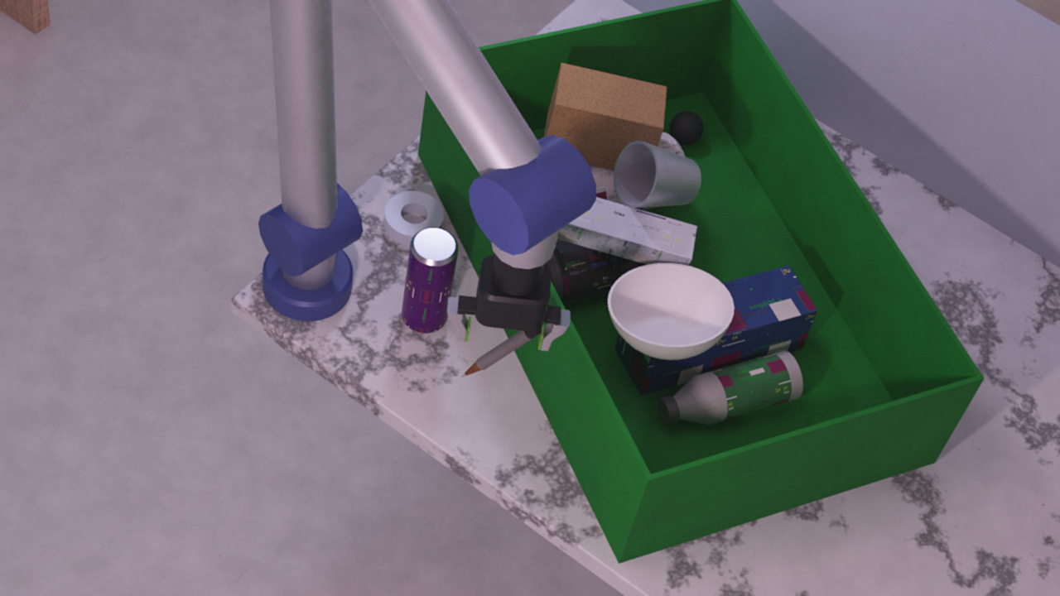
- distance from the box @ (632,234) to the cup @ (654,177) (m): 0.10
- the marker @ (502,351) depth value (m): 1.82
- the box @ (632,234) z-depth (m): 2.03
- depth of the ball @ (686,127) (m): 2.27
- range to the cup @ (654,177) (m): 2.09
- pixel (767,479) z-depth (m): 1.91
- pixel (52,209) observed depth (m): 2.95
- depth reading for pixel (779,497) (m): 1.96
